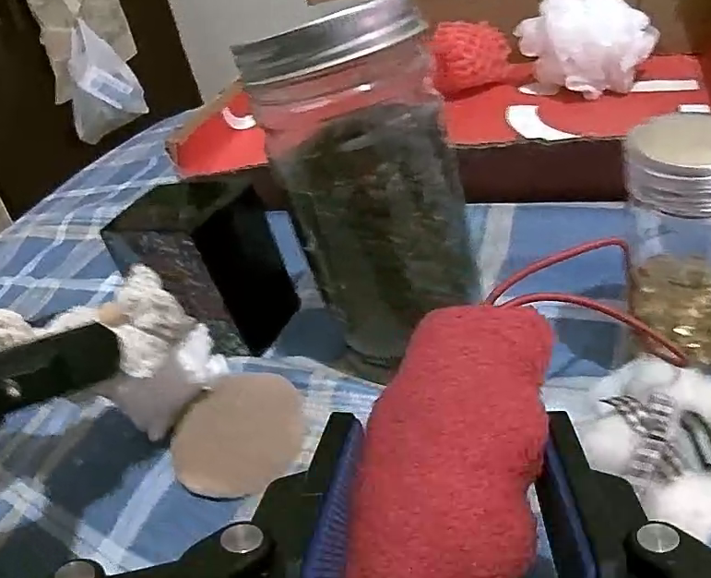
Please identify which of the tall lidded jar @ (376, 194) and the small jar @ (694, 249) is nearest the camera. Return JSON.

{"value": "small jar"}

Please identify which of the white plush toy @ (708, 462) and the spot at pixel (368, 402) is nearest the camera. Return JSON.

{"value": "white plush toy @ (708, 462)"}

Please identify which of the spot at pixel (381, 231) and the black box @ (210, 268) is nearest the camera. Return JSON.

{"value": "spot at pixel (381, 231)"}

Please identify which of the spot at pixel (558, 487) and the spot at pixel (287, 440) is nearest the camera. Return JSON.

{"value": "spot at pixel (558, 487)"}

